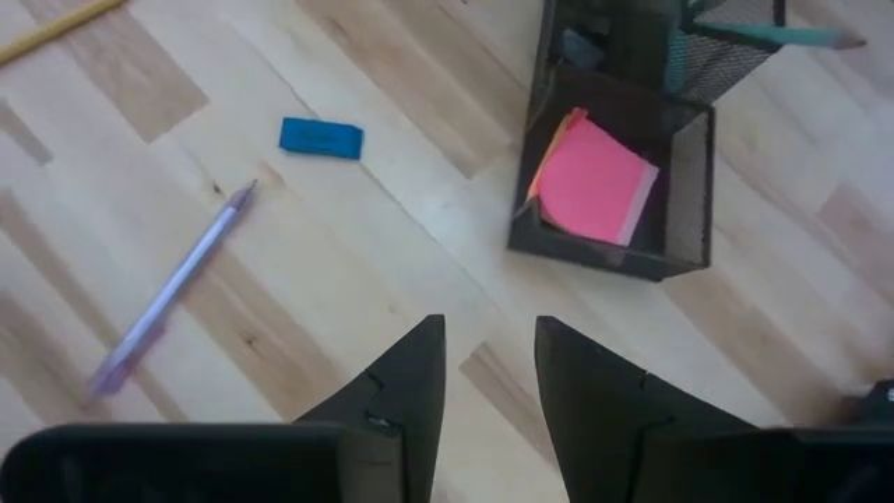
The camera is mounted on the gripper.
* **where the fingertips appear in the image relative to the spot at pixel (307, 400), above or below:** Above
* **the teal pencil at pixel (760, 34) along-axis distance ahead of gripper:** 0.156 metres
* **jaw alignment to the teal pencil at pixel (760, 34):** Right 0.146 metres, up 0.080 metres
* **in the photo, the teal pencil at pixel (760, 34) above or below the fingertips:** Above
